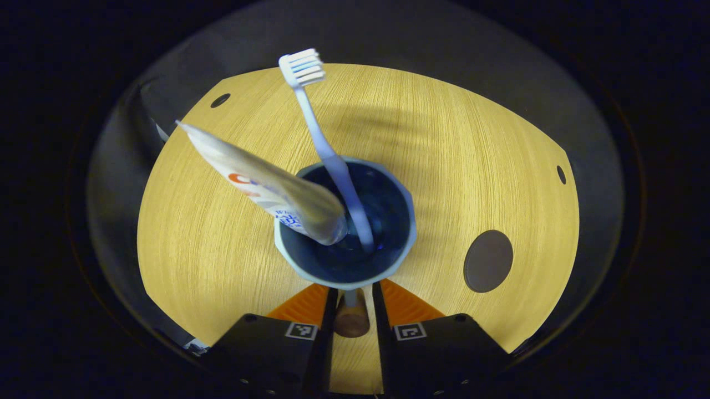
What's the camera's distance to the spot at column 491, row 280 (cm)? 17.3 cm
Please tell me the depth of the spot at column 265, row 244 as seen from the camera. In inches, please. 7.6 in
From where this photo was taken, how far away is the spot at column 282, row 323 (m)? 0.064 m
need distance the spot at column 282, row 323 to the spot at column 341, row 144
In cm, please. 22.9 cm
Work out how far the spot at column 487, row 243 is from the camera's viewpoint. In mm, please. 187 mm
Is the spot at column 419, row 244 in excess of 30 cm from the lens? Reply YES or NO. NO
